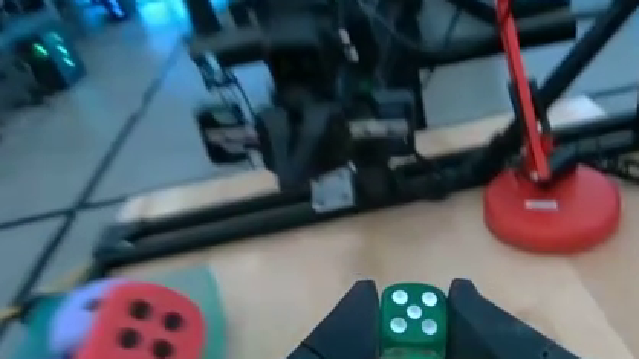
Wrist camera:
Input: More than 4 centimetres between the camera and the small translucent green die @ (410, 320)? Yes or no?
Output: yes
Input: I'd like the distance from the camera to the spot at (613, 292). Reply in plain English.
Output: Depth: 42.7 centimetres.
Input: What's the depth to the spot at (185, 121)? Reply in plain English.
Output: 313.3 centimetres, roughly.
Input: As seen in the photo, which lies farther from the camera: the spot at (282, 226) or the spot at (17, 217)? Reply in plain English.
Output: the spot at (17, 217)
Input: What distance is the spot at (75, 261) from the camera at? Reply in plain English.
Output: About 214.6 centimetres from the camera.
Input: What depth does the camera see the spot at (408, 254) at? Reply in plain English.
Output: 53.9 centimetres from the camera.
